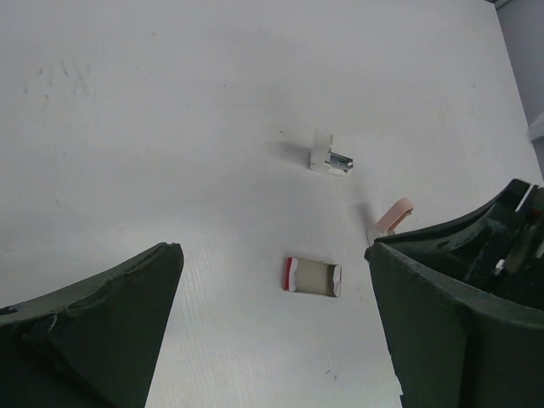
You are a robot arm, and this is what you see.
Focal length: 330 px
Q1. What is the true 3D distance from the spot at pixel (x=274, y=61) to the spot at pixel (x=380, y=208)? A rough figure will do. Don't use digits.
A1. twenty-four centimetres

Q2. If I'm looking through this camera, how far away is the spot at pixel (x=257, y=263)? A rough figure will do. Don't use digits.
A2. thirty-six centimetres

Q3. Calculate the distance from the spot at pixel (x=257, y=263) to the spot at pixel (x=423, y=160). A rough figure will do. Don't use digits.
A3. thirty-three centimetres

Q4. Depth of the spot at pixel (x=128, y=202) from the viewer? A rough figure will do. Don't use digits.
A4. thirty-one centimetres

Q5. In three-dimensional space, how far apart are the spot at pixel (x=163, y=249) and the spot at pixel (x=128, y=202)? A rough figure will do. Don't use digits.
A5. twenty-one centimetres

